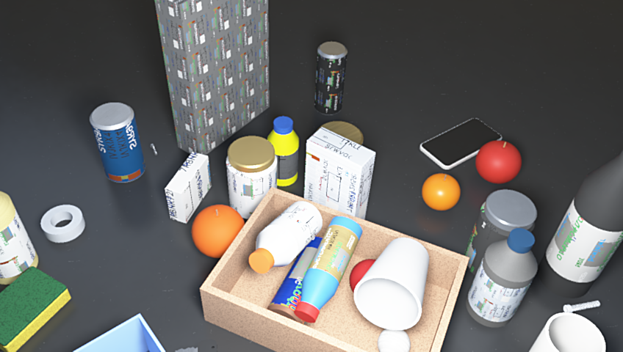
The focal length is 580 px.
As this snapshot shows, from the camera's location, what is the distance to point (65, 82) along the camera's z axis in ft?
3.77

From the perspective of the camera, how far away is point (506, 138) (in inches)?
42.77

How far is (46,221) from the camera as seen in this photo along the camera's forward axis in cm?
87.4

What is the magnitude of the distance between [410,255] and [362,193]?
131 millimetres

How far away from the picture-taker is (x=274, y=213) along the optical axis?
2.923 ft

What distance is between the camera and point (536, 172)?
102.3 centimetres

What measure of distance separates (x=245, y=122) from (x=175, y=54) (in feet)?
0.76

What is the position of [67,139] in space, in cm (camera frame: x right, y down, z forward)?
(-43.2, -6.4, 103.2)

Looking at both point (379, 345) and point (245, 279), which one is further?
point (245, 279)

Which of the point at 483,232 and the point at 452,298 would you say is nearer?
the point at 452,298

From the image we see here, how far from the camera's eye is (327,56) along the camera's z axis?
3.341 ft

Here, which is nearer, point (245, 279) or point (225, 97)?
point (245, 279)

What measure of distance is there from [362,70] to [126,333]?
744 millimetres

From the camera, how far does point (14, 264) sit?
0.80m

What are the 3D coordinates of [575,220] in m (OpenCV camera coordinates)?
(0.345, 0.058, 0.760)

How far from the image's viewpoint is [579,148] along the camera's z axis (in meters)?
1.07

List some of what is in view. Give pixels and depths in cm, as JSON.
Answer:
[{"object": "box", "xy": [188, 187], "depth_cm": 87.8}, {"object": "bottle", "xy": [285, 150], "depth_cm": 91.8}, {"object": "can", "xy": [330, 78], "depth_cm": 104.6}]

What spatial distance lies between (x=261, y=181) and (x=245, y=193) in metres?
0.04
